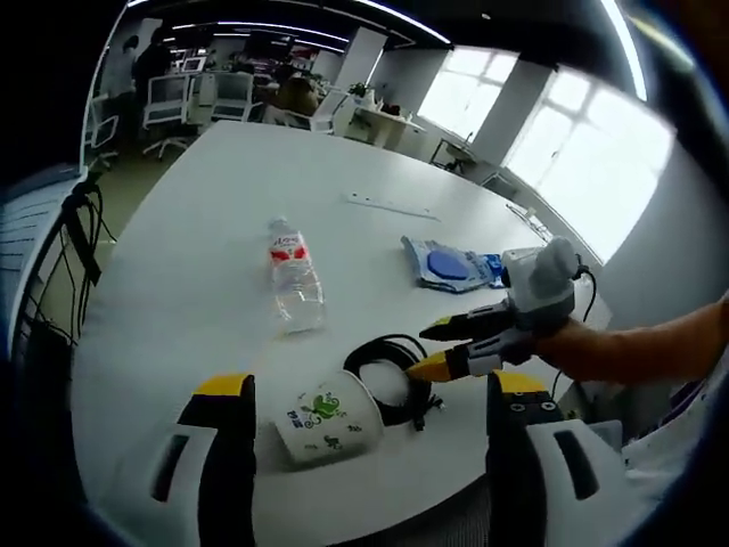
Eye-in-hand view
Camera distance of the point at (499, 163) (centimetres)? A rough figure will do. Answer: 252 cm
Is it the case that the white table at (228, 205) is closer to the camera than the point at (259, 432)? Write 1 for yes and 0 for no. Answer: 0
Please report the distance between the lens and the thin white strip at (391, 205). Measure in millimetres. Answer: 605 mm
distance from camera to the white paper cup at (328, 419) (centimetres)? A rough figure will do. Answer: 16 cm
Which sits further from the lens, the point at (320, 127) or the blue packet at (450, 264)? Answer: the point at (320, 127)
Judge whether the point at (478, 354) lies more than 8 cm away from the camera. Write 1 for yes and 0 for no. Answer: 1
